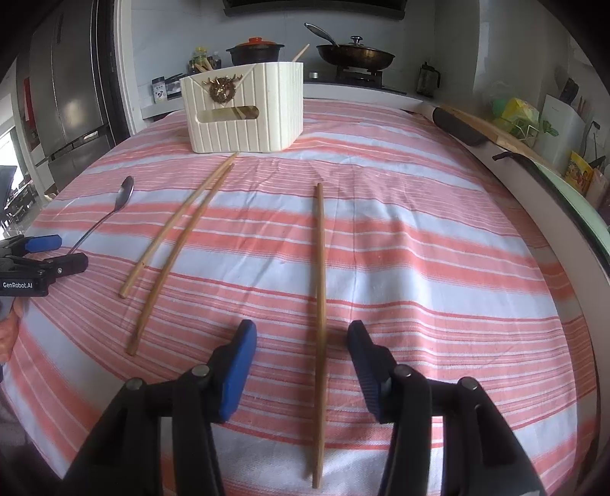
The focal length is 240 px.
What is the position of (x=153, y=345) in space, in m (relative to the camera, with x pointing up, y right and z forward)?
(-0.048, -0.086, 0.111)

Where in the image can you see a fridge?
(72, 88)

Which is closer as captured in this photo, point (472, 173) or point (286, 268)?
point (286, 268)

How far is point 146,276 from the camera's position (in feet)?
0.478

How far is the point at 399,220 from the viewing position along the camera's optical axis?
0.184m

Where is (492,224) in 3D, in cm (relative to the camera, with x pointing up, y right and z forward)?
(4.3, 21.0, 19.1)

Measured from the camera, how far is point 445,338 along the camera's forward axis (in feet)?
0.378

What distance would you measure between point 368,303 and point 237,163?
0.748ft

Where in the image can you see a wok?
(354, 53)

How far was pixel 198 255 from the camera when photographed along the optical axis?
160 millimetres

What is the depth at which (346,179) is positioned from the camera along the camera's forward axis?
23.3cm

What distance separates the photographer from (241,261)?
0.157m

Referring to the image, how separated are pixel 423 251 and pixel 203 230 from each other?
6.88 inches

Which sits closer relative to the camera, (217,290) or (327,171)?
(217,290)

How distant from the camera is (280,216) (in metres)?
0.189

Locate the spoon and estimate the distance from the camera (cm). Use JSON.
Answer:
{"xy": [114, 210], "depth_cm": 21.0}

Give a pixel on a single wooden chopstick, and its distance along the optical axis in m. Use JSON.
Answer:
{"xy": [319, 289], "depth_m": 0.141}

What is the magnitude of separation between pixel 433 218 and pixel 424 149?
0.701ft

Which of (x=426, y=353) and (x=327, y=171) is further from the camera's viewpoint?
(x=327, y=171)

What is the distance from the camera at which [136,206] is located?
212 millimetres

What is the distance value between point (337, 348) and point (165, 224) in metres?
0.176
